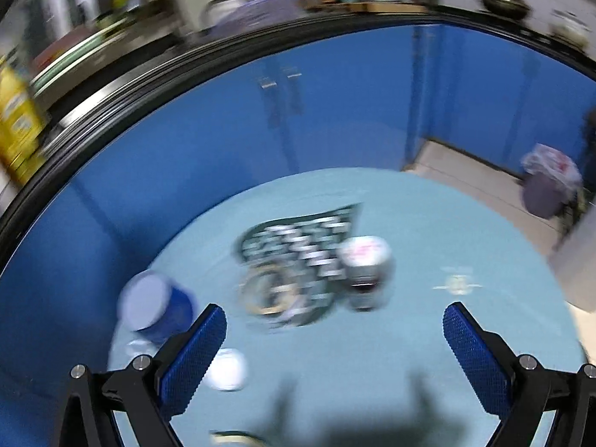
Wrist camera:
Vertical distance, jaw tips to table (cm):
11.6
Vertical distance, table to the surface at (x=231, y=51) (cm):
18.7
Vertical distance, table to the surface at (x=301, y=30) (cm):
18.8
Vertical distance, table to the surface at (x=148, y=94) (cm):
18.4
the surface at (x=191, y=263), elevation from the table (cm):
0.0
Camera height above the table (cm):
23.8
